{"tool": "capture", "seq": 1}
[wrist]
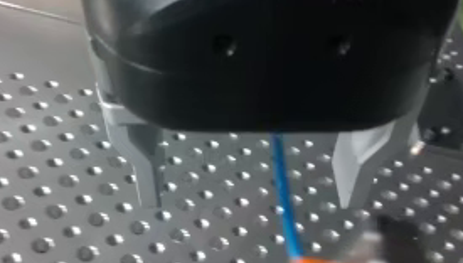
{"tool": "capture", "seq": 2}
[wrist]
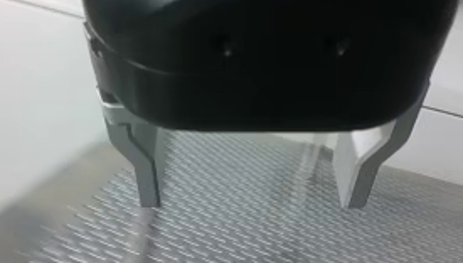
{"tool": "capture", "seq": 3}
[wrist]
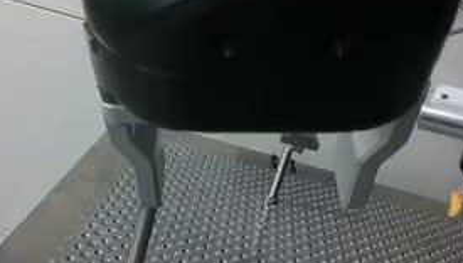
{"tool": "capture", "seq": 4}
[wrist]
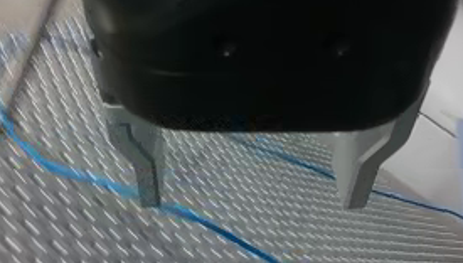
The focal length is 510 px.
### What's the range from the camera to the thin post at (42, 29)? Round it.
It's about 34 cm away.

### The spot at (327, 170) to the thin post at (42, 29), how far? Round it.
Close to 42 cm.

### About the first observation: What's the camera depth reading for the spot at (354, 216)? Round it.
Approximately 29 cm.

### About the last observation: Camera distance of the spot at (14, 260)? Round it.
Roughly 28 cm from the viewpoint.

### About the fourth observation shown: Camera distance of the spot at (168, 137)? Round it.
It's about 49 cm away.

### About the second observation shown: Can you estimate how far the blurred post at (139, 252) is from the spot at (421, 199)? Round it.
Estimated: 42 cm.

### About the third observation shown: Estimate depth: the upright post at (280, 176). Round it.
About 66 cm.

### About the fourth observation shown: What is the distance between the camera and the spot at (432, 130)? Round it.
121 cm.

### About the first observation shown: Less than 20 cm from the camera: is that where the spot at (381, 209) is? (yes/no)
no

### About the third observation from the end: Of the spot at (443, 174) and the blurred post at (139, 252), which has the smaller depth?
The blurred post at (139, 252) is nearer the lens.

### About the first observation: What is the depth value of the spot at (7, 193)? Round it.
About 24 cm.

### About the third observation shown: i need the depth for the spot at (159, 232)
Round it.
53 cm from the camera.

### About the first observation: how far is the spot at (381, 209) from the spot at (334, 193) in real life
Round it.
Around 3 cm.

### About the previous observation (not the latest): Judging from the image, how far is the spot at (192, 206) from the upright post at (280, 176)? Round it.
Best guess: 13 cm.

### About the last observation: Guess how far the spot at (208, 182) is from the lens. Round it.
It's about 47 cm away.

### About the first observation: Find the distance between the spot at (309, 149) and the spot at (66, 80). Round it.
Roughly 15 cm.

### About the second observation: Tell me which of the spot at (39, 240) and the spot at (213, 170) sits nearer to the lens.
The spot at (39, 240) is closest.

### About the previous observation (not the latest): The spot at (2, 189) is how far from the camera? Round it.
It's 142 cm away.

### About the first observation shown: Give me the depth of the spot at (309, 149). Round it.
32 cm, roughly.

